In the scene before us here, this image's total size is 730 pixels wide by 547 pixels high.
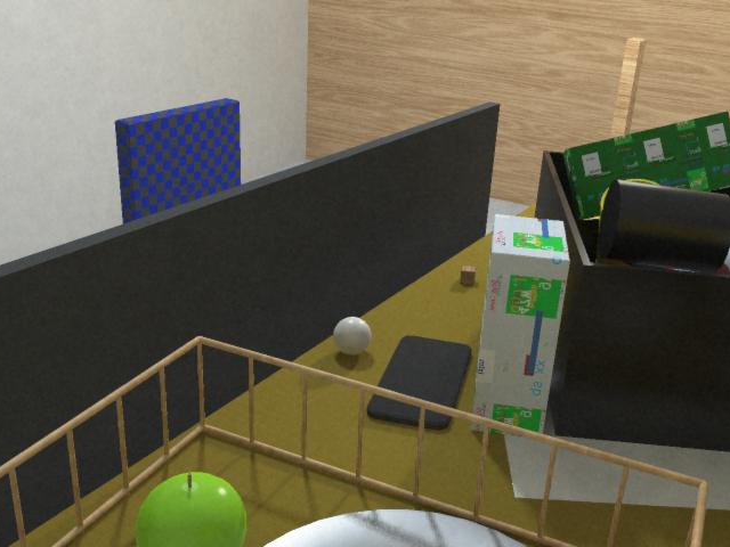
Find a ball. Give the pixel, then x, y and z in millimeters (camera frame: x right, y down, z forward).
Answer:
[351,335], at (-13, 64, 823)

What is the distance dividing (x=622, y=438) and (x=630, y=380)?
6.1 centimetres

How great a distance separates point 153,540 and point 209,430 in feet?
0.615

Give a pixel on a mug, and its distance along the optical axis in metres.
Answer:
(665, 227), 0.696 metres

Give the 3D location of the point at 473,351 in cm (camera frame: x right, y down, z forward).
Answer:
(11.8, 8.5, 86.4)

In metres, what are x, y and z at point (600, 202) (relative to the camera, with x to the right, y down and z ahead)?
(0.273, -0.083, 0.915)

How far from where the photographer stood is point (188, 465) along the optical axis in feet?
2.188

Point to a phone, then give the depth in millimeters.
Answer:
(423, 380), 789 millimeters

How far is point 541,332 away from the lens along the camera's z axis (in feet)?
2.216

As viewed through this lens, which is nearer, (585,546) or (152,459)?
(585,546)

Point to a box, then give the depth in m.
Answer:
[520,321], 0.675 m

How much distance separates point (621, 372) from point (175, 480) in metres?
0.383

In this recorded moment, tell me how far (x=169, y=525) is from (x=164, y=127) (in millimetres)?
1776

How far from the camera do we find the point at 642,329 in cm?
67.2

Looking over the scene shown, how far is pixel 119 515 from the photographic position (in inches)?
23.99

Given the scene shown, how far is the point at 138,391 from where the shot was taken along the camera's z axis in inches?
30.87

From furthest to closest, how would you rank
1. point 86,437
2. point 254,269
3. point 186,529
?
point 254,269
point 86,437
point 186,529

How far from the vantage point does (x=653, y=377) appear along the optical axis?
0.688 metres

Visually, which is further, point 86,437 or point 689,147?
point 689,147

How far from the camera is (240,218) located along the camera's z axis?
2.776 ft

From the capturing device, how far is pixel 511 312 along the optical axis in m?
0.673
